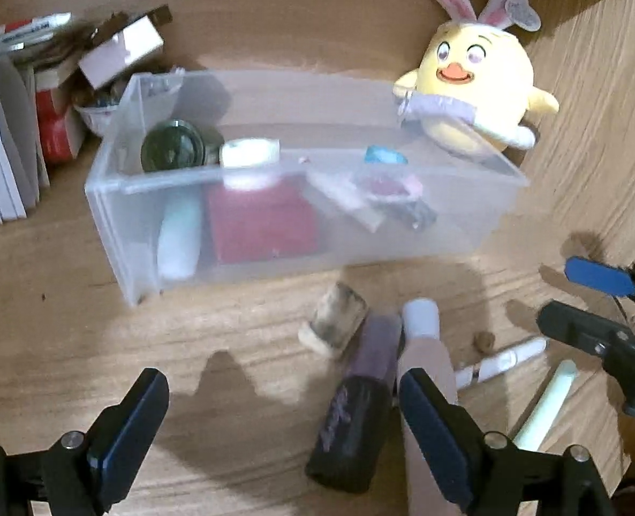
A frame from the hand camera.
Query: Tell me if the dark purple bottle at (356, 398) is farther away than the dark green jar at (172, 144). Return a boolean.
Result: False
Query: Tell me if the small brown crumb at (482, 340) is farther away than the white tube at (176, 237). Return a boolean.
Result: True
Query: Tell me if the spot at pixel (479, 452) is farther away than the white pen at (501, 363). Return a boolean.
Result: False
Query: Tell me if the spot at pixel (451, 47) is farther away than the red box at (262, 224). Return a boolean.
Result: True
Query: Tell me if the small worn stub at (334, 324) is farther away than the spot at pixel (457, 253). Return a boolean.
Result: False
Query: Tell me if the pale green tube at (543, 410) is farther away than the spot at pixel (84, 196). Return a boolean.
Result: False
